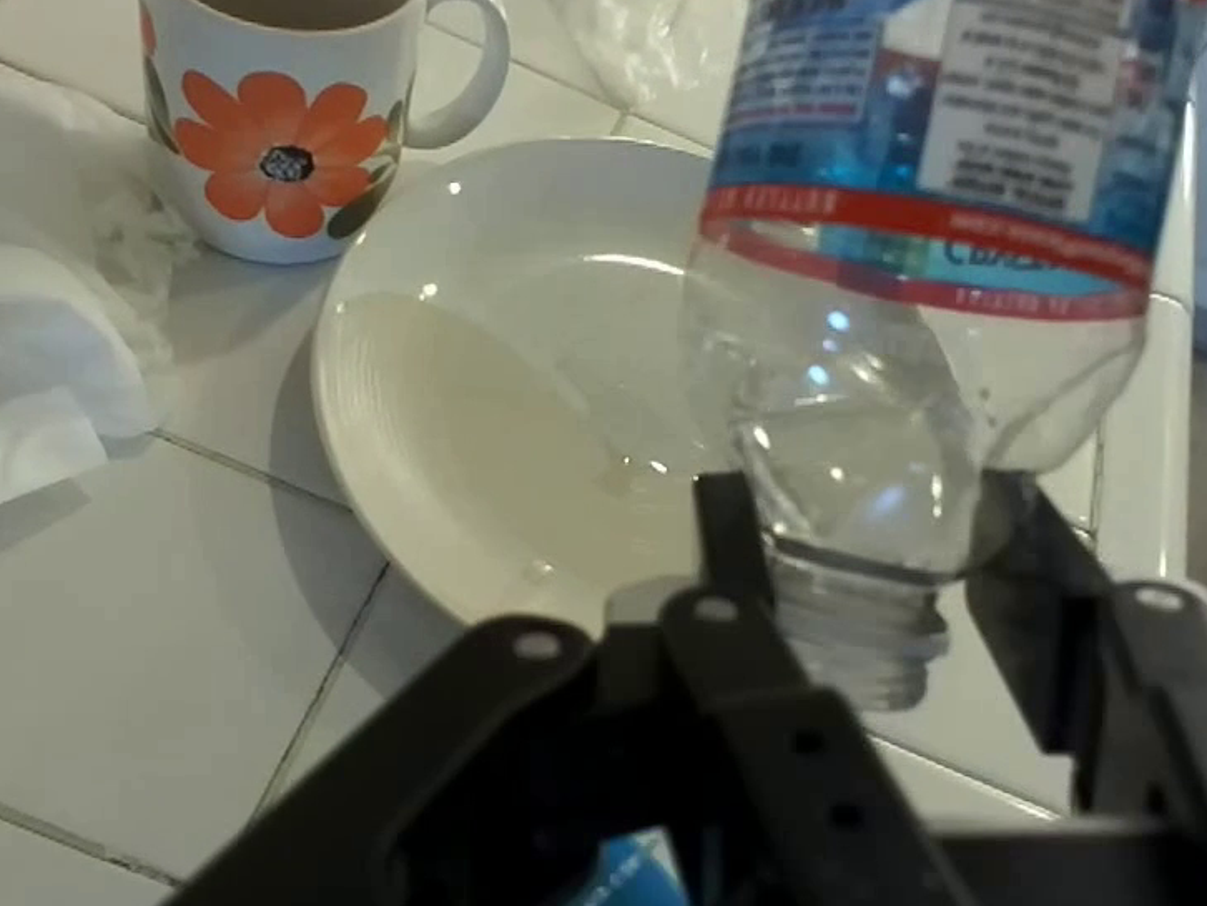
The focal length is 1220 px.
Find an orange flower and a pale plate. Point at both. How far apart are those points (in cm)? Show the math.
Orange flower: at (278, 150), depth ≈ 36.1 cm
Pale plate: at (507, 424), depth ≈ 39.4 cm
Offset in the image plane ≈ 10.4 cm
Depth offset = 39.4 − 36.1 = 3.3 cm
Distance = √(offset in the image plane² + depth offset²) = √(10.4² + 3.3²) = 10.9 cm
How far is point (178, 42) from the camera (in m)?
0.34
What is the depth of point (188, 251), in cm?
39.5
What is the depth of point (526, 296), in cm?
42.6
